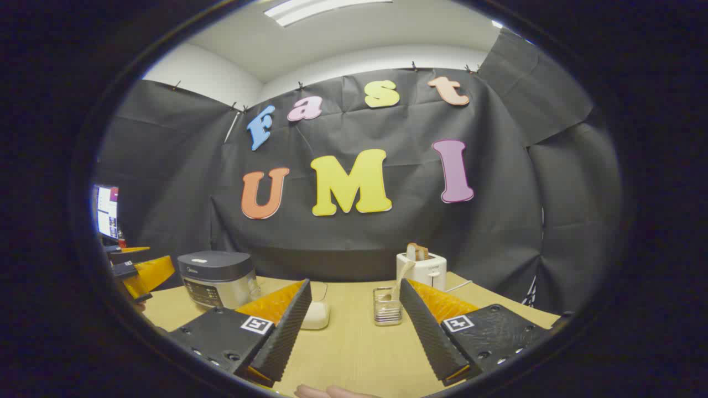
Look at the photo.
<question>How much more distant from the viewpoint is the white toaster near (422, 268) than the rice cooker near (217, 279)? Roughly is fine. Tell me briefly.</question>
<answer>13 centimetres, approximately.</answer>
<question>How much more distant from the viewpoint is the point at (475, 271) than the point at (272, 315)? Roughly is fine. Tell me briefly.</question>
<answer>54 centimetres, approximately.</answer>
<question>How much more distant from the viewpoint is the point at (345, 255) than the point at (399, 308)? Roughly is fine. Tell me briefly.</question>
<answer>37 centimetres, approximately.</answer>
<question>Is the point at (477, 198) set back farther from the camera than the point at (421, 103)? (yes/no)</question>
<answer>no</answer>
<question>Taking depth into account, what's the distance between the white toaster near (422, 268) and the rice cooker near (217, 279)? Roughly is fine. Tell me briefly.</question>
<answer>Approximately 53 centimetres.</answer>
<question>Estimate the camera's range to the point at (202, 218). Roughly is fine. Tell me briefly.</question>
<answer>Approximately 81 centimetres.</answer>
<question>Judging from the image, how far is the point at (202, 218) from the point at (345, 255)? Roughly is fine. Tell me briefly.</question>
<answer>Straight line: 88 centimetres.</answer>
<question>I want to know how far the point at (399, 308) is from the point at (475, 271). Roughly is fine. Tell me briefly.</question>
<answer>My estimate is 48 centimetres.</answer>
